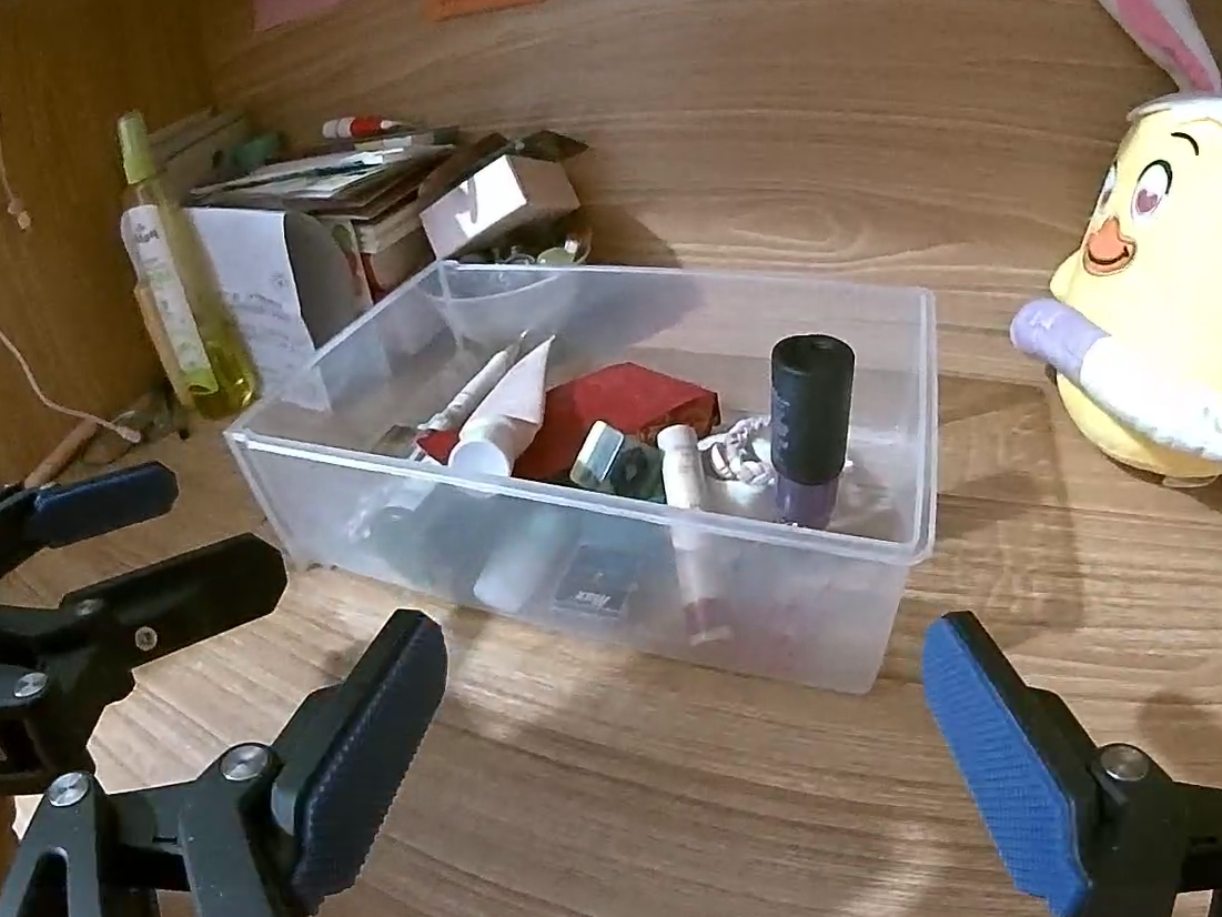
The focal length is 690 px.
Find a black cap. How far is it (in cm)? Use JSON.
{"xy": [807, 415], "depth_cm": 20.7}
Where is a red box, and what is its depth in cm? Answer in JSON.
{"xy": [625, 388], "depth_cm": 31.0}
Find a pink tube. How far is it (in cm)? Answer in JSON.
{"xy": [513, 395], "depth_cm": 28.0}
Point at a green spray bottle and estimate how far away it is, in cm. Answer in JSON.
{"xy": [172, 283], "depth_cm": 33.7}
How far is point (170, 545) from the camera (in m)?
0.294
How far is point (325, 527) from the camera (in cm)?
25.1
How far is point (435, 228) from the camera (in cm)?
38.0
